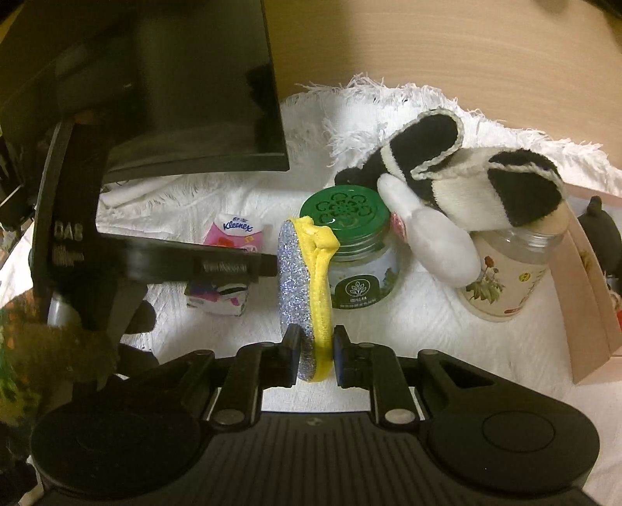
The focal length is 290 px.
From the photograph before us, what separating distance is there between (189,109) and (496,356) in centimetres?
35.5

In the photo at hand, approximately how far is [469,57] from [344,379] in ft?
1.094

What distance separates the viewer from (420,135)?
159mm

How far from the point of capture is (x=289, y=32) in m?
0.252

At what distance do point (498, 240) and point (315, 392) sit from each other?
0.534ft

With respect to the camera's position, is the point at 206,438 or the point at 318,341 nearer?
the point at 206,438

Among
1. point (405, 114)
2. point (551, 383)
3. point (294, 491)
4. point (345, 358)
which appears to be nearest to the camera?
point (294, 491)

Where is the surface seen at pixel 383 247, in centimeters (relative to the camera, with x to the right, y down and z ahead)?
(4.6, -1.5, 19.7)

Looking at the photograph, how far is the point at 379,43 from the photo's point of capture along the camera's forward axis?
241mm

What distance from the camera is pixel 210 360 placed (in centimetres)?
8.2

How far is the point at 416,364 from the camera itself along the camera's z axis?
8.7cm

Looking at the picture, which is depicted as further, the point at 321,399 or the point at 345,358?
the point at 321,399

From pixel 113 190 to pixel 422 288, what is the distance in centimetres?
42.4

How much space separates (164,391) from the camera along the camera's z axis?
60mm

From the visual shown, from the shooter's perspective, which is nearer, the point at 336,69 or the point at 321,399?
the point at 321,399

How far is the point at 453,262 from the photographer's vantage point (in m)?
0.165

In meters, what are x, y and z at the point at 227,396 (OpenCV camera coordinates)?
(-0.022, 0.031, 0.063)

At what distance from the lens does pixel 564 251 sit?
0.194 metres

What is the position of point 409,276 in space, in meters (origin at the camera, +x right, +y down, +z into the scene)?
(0.082, 0.006, 0.248)

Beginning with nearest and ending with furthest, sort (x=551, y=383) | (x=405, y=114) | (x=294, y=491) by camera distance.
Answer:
1. (x=294, y=491)
2. (x=551, y=383)
3. (x=405, y=114)

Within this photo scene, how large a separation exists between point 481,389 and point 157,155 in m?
0.361

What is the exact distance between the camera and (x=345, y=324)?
232 millimetres

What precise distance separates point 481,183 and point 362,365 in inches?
4.59
